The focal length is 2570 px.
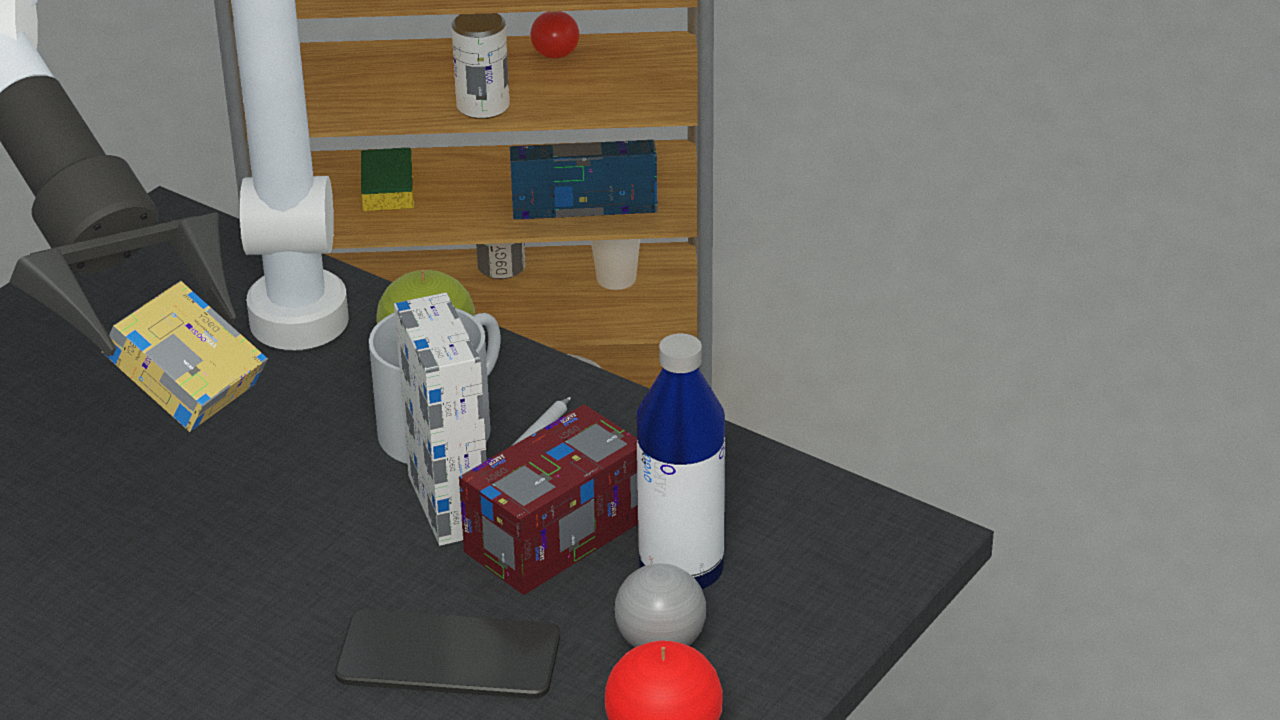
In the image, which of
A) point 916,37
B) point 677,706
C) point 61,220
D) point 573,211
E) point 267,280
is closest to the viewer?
point 61,220

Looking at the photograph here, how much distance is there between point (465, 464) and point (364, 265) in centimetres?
160.8

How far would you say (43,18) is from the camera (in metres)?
4.44

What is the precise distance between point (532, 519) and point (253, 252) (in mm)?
402

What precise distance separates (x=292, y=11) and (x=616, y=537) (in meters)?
0.49

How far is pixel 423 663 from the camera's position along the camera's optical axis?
1861 mm

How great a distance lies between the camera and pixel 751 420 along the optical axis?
3.51 metres

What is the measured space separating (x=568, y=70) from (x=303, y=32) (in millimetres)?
1229

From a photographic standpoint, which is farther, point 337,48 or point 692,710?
point 337,48

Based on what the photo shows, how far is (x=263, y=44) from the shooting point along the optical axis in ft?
6.64

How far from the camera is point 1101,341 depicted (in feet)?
11.96

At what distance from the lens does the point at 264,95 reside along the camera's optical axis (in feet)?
6.73

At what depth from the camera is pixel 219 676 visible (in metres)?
1.86

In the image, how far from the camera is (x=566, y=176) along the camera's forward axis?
10.723 feet

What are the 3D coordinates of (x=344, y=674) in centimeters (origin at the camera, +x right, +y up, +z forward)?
(-21.3, -22.6, 185.3)

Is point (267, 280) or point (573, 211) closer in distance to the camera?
point (267, 280)

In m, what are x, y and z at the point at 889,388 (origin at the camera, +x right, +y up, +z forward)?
(0.345, -0.039, 3.564)

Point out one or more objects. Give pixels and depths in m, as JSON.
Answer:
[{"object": "bottle", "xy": [681, 466], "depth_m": 1.859}]
